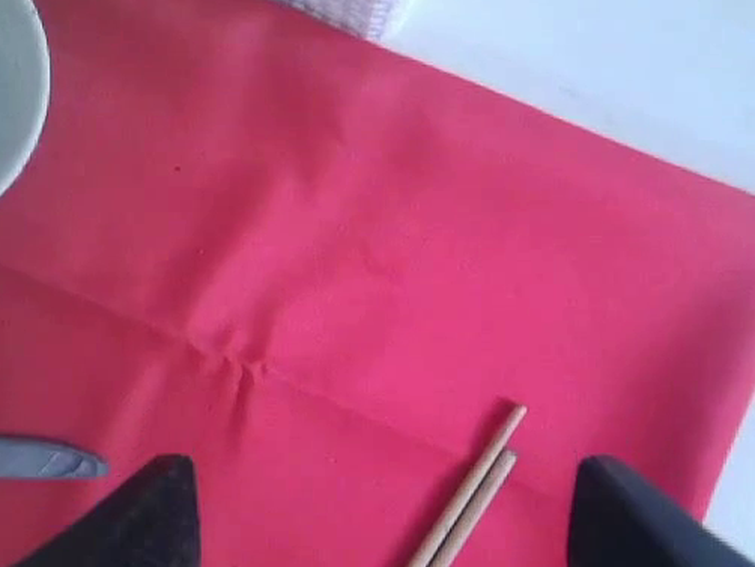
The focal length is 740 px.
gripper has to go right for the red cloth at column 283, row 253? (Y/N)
N
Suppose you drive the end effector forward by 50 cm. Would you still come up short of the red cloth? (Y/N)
N
